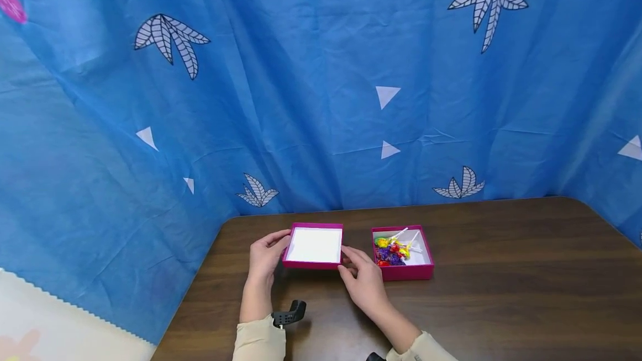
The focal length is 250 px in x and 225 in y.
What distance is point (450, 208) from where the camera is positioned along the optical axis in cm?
71.4

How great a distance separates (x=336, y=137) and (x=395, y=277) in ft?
1.20

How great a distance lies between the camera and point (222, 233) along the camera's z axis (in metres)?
0.74

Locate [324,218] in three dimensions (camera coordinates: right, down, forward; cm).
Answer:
(1.0, 12.8, 76.8)

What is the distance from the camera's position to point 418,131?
588mm

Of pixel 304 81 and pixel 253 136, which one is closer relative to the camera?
pixel 304 81

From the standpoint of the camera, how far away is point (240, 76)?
20.98 inches

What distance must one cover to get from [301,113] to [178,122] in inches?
11.44

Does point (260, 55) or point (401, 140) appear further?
point (401, 140)

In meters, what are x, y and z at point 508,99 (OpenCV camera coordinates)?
(0.406, -0.195, 0.536)

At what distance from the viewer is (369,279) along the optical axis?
0.44m

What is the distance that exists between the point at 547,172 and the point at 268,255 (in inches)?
27.85

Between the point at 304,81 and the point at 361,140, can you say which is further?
the point at 361,140

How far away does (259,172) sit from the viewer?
2.318ft

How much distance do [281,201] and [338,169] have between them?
225 millimetres

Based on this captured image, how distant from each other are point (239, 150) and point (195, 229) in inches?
9.33

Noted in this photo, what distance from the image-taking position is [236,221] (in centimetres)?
77.4

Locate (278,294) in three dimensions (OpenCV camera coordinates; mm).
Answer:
(-95, 282, 565)

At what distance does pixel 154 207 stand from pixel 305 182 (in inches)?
13.48

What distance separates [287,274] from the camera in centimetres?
59.6

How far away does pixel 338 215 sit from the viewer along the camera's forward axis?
0.76m
